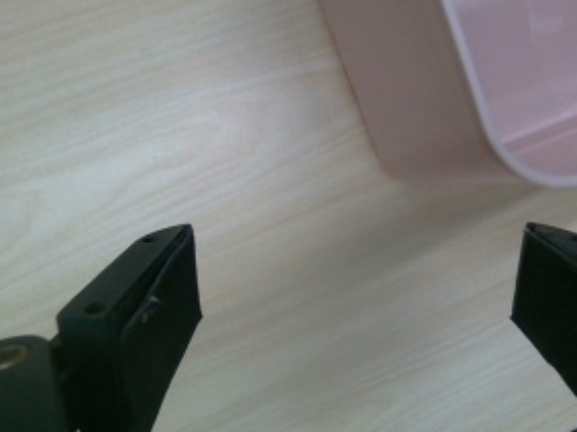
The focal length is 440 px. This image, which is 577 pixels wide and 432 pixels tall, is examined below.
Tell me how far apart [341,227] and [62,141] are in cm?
15.2

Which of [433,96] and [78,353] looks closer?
[78,353]

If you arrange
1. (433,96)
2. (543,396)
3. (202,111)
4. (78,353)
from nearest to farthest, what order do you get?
(78,353)
(433,96)
(202,111)
(543,396)

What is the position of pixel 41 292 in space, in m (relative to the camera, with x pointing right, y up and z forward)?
(-0.127, -0.040, 0.235)

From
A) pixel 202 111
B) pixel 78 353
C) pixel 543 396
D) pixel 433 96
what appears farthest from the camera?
pixel 543 396

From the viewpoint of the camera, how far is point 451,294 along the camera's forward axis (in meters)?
0.256

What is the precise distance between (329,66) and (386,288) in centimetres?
12.9

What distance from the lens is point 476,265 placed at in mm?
256

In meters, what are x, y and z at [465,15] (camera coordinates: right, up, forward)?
(0.101, 0.114, 0.246)

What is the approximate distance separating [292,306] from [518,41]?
0.659ft

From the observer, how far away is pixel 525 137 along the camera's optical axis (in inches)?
9.90

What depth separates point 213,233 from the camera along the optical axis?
24.1 centimetres

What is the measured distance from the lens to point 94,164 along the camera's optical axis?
0.234 metres

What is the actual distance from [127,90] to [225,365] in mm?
156

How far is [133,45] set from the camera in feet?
0.763

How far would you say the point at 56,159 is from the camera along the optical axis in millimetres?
232

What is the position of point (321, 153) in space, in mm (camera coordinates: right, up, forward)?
(18, 34, 244)

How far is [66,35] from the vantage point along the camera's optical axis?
229 millimetres

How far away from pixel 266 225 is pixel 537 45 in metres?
0.189

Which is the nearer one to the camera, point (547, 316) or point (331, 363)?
point (547, 316)

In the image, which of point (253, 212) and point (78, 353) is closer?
point (78, 353)

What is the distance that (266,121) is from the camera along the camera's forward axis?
9.46 inches

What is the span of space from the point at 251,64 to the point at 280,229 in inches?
3.53
